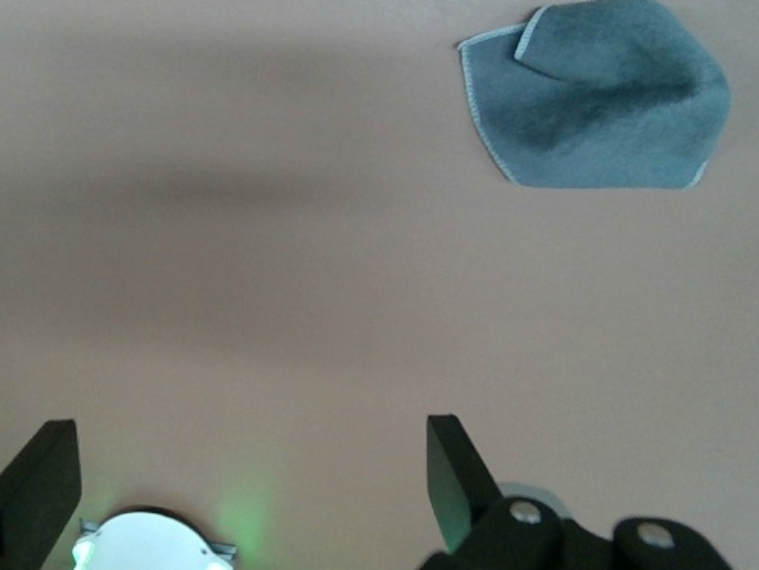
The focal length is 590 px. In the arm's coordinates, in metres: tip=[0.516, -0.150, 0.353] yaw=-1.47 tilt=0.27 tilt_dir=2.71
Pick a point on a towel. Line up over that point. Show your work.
Towel: at (599, 92)
Where the gripper would land: (335, 135)
Offset right in the picture ≈ 0.198 m
Offset up in the picture ≈ 0.042 m
Picture right, in the arm's axes = (cos(yaw), sin(yaw)) = (cos(-1.47), sin(-1.47)) = (0.101, -0.995)
Picture up, in the arm's axes = (-sin(yaw), cos(yaw)) = (0.995, 0.101)
Move = offset right · picture right + offset up · picture up = 0.198 · (0.101, -0.995) + 0.042 · (0.995, 0.101) = (0.062, -0.193) m
New position = tip + move = (0.516, -0.150) + (0.062, -0.193) = (0.578, -0.343) m
Length of the move = √(0.062² + (-0.193)²) = 0.203 m
Already lined up (within 0.02 m)? 0.203 ≥ 0.02, so no
